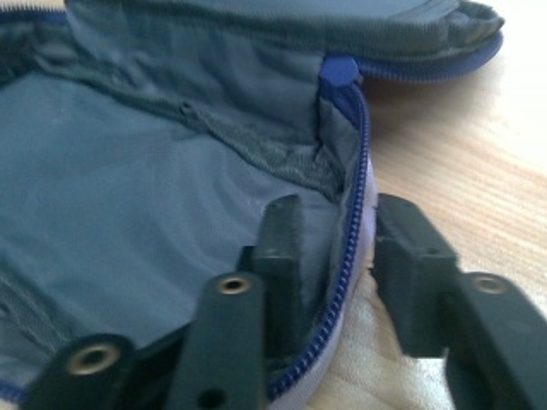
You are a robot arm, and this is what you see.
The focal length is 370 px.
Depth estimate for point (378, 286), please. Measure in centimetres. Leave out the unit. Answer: 9
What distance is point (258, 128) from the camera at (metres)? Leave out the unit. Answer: 0.14
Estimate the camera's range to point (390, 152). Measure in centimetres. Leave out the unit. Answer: 14
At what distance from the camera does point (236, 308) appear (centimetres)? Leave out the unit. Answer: 6
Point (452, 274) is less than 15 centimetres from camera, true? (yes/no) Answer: Yes
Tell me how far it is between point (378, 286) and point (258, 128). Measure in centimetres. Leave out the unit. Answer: 8
